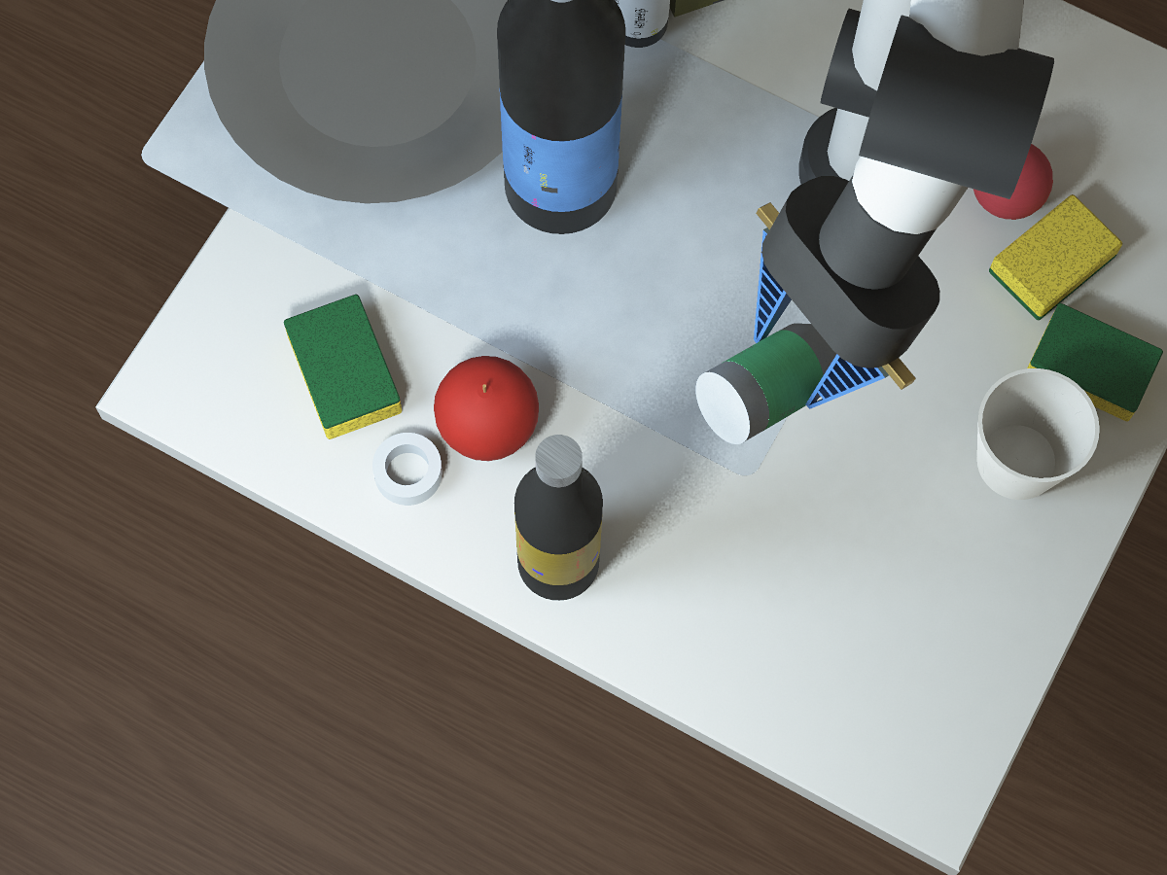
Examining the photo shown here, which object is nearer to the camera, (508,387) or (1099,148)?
(508,387)

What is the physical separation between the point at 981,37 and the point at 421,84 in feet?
2.611

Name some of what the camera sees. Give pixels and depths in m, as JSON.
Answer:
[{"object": "cup", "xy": [1034, 433], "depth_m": 1.691}]

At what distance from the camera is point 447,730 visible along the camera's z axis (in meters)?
2.363

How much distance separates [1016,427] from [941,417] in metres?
0.056

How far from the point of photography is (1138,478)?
168.4 centimetres

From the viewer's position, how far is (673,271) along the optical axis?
5.697ft

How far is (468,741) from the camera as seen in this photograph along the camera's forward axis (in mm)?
2359

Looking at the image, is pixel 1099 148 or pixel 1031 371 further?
pixel 1099 148

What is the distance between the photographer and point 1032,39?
180.9cm

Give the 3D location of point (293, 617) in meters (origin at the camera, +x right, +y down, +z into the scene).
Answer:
(-0.308, 0.192, 2.402)

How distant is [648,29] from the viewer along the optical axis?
69.98 inches

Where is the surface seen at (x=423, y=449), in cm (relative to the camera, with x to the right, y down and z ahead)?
(-11.8, 0.9, 166.6)

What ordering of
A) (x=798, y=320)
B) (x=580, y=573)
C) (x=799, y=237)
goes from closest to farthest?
(x=799, y=237) < (x=580, y=573) < (x=798, y=320)

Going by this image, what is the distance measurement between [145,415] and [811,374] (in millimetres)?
614

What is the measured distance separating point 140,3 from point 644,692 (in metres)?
1.361

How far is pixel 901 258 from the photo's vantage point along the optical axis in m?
1.156

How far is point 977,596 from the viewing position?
165.2cm
